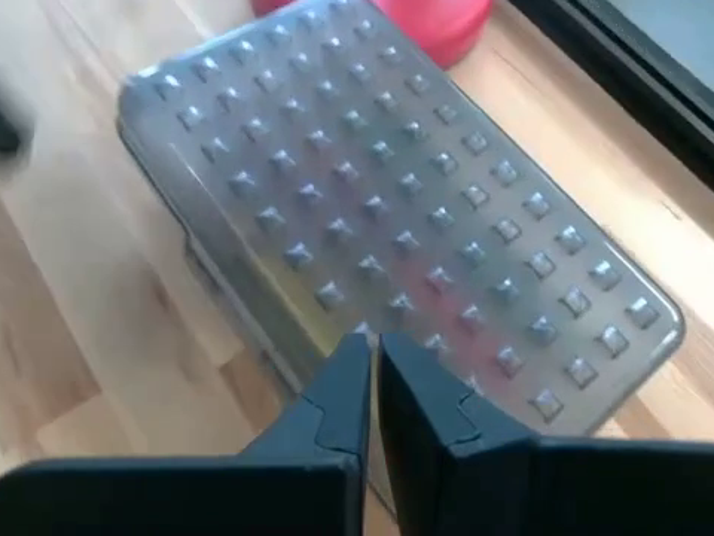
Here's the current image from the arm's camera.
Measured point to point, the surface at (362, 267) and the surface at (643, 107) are 24 centimetres apart.
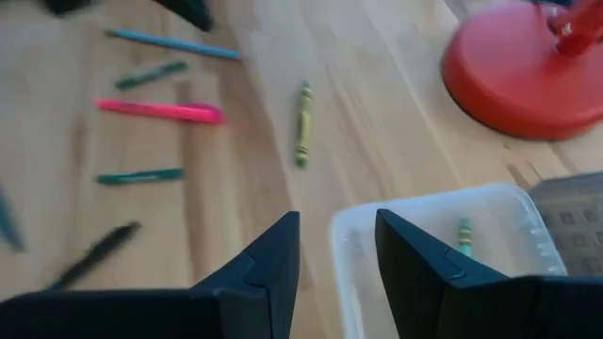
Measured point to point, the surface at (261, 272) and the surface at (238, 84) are 28 centimetres apart.
